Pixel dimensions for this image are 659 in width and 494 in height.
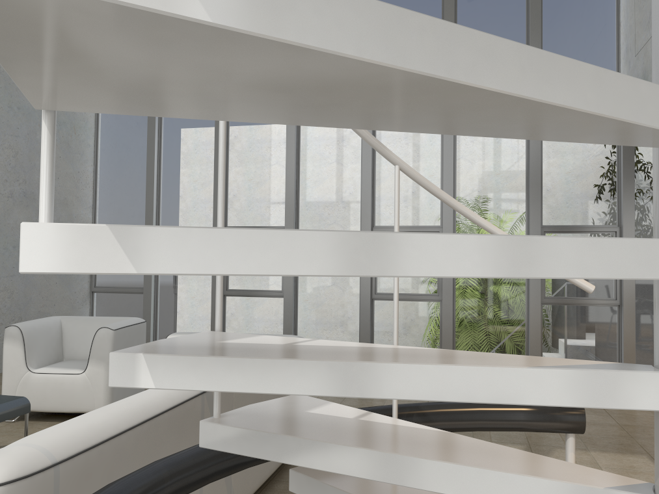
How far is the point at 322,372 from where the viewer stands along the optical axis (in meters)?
0.94

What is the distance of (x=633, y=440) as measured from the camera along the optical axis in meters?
3.92

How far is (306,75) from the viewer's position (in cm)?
57

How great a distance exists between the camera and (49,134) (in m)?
0.71

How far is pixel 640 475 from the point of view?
3.25m

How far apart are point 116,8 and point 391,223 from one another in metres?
6.26

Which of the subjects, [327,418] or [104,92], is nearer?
[104,92]

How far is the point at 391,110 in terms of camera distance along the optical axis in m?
0.69

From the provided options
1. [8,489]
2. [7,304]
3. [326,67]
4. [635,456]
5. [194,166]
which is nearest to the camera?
[326,67]

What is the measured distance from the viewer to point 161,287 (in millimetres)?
7248

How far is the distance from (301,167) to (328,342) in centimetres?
585

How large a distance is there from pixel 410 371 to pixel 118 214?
712cm

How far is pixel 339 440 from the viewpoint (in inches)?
46.2

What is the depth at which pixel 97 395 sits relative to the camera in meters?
4.09

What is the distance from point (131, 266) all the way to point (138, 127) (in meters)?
7.25

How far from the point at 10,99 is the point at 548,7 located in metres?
5.88

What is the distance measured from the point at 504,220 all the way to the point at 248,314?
3.18 metres

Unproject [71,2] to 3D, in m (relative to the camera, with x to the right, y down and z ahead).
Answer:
(-0.19, -0.18, 0.41)

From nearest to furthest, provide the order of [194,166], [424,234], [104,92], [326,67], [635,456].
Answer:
[326,67]
[104,92]
[424,234]
[635,456]
[194,166]

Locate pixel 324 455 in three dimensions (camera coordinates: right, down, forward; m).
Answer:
(-0.01, 0.42, 1.16)

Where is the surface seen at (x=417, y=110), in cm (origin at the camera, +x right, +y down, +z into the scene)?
(11, -16, 69)

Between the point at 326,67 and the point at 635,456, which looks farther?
the point at 635,456

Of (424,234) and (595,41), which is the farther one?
(595,41)
